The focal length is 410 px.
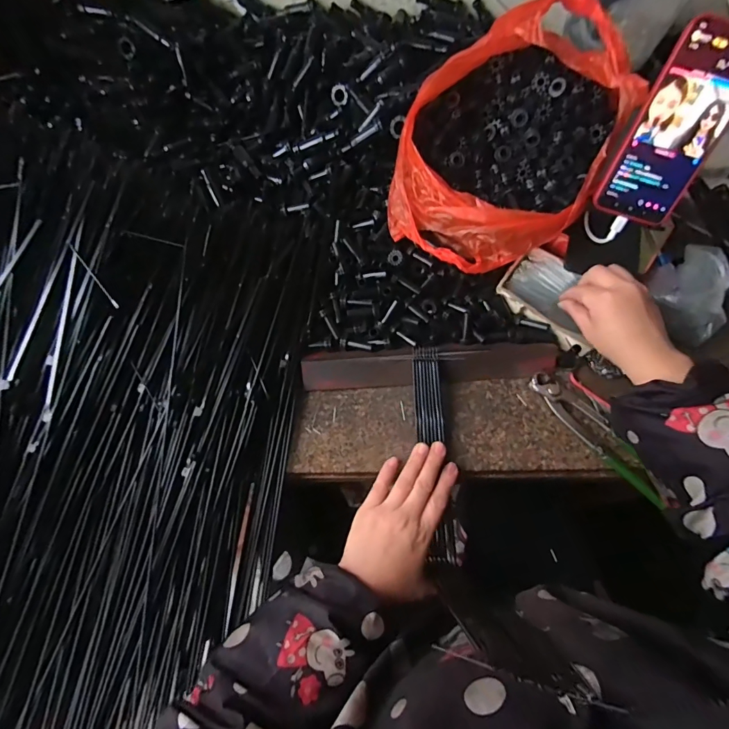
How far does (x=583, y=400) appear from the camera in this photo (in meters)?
0.466

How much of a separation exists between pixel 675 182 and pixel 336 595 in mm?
509

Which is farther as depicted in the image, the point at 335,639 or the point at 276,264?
the point at 276,264

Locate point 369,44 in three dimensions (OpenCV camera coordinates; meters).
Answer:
(0.006, -0.448, 0.573)

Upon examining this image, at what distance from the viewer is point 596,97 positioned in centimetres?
45.9

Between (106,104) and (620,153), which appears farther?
(106,104)

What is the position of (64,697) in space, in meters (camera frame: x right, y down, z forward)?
(-0.248, 0.276, 0.338)

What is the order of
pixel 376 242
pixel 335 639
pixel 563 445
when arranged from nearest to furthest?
pixel 335 639 < pixel 563 445 < pixel 376 242

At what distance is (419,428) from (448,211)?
24.7 centimetres

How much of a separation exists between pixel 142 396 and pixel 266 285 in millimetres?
171

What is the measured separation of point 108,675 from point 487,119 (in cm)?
67.8

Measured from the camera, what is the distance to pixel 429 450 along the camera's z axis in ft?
1.391

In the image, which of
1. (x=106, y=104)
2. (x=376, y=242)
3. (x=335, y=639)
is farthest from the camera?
(x=106, y=104)

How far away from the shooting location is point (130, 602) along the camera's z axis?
0.360 meters

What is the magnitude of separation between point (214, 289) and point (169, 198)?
0.367 ft

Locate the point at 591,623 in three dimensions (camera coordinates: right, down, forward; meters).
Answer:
(0.150, 0.171, 0.270)

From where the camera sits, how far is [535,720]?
215 millimetres

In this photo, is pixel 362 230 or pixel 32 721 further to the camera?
pixel 362 230

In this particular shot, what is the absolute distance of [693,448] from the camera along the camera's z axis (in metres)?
0.331

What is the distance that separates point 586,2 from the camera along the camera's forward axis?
0.423m

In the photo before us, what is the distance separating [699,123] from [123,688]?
28.28 inches

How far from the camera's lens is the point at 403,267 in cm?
48.4

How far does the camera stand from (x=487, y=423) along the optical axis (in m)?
0.452
